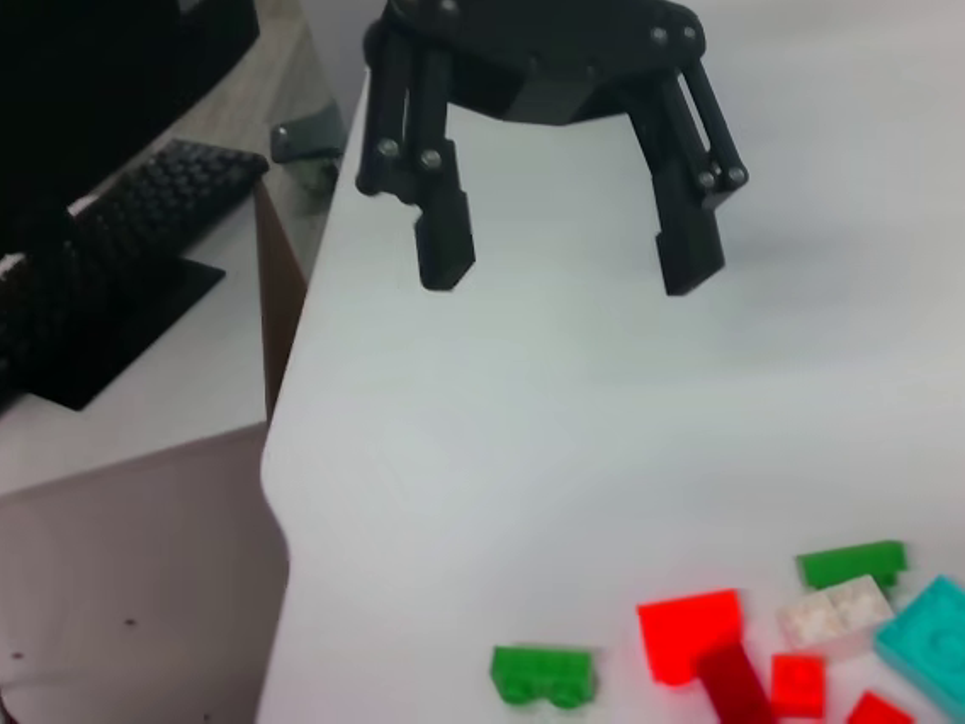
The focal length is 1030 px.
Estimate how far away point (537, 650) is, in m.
0.327
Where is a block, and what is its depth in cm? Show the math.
Location: (784, 663)
Opposite edges: (772, 687), (824, 687)
Span in pixels = 824 - 772 = 52 px
Physical span: about 1.5 cm
Distance from the camera = focal length * physical span / span in pixels = 1030 * 1.5 / 52 = 29.7 cm
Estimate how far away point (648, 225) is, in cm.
48.0
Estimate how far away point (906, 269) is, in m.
0.428
